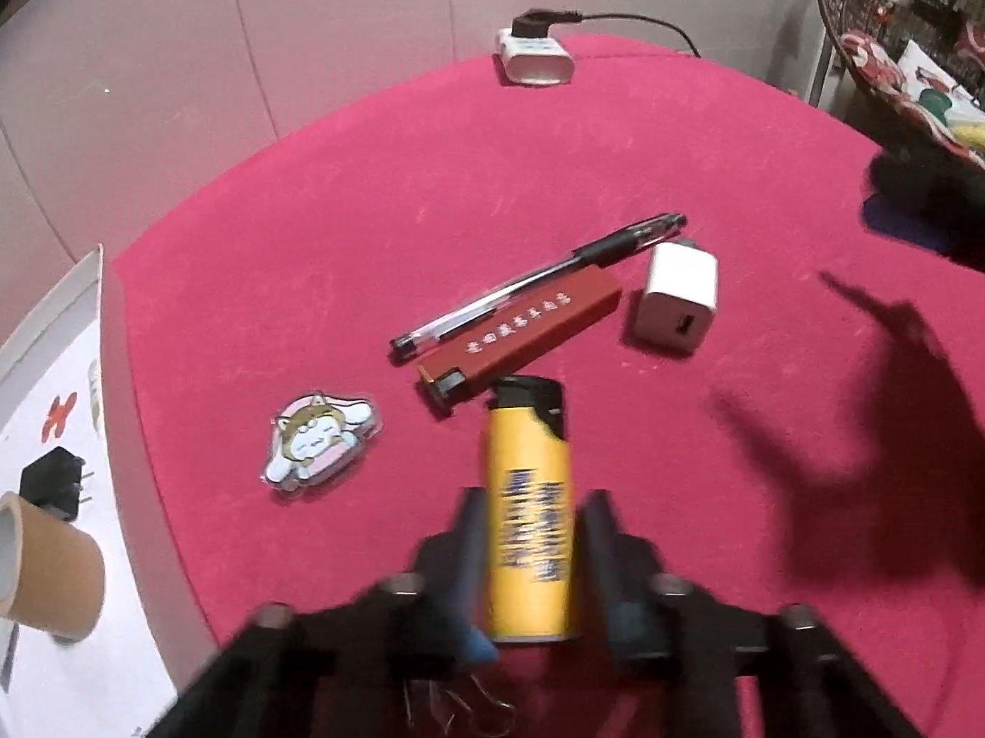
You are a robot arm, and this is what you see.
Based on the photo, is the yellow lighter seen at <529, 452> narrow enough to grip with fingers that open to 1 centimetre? no
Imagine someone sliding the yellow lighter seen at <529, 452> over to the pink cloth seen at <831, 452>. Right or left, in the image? right
